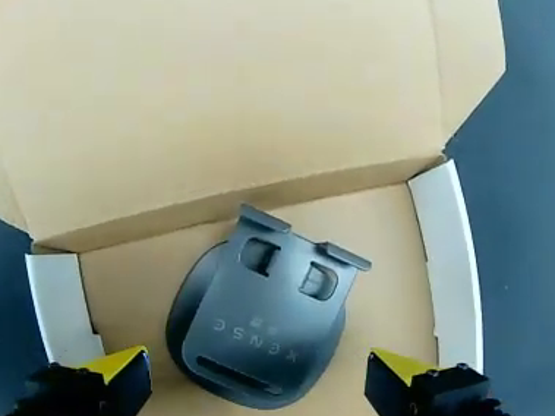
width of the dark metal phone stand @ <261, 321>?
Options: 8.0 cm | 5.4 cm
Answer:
8.0 cm
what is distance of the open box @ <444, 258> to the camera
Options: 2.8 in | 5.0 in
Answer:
5.0 in
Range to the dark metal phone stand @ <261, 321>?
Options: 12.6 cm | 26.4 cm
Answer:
12.6 cm
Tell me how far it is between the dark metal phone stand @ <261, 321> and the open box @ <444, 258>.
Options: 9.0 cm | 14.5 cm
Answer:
9.0 cm
